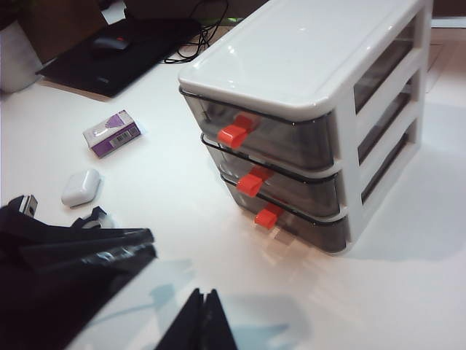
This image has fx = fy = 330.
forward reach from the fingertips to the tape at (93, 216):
240 mm.
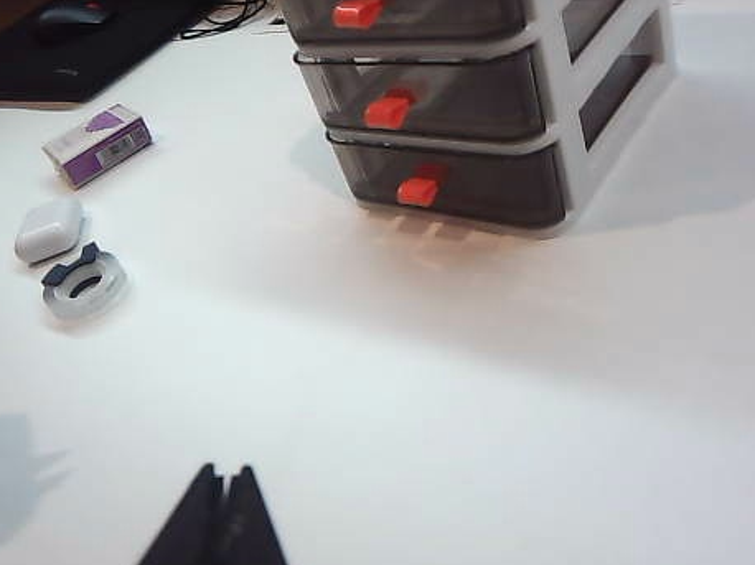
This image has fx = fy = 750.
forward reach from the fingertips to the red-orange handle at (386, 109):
259 mm.
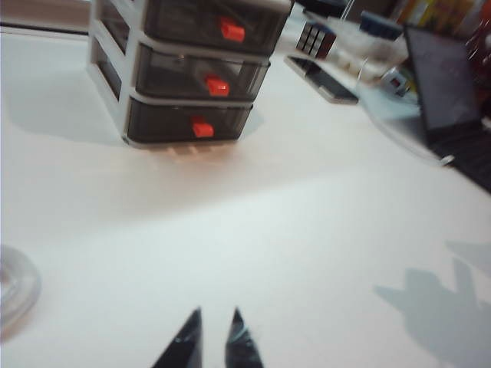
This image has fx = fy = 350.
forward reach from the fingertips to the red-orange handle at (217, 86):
252 mm.
